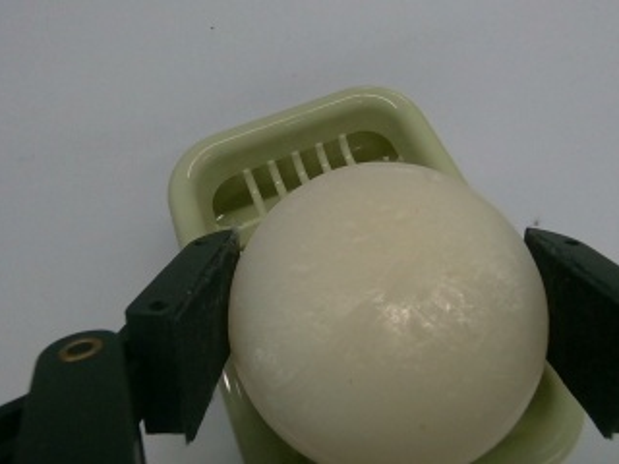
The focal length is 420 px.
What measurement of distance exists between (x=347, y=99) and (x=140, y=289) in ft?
0.32

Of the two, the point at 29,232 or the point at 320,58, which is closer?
the point at 29,232

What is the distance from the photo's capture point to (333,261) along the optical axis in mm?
78

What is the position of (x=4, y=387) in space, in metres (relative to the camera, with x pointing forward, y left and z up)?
(0.143, 0.100, -0.051)

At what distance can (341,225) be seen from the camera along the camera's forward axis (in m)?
0.08

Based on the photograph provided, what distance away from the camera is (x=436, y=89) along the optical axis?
0.18 m

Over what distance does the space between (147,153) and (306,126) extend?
0.07 m

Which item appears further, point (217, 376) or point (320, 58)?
point (320, 58)

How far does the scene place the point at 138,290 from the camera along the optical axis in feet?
0.50

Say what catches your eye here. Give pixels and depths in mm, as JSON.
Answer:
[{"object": "pale green slicer tray", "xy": [314, 120], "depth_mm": 138}, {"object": "smooth off-white ball", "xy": [387, 319], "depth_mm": 72}]

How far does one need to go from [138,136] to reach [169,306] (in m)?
0.13

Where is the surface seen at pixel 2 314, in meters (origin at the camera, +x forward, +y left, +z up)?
(0.153, 0.107, -0.029)

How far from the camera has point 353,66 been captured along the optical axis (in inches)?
7.24

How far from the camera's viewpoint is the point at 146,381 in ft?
0.23

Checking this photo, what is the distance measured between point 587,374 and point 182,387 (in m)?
0.07

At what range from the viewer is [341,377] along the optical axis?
0.233 ft

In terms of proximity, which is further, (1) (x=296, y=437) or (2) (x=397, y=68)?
(2) (x=397, y=68)

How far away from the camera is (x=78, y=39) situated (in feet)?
0.67
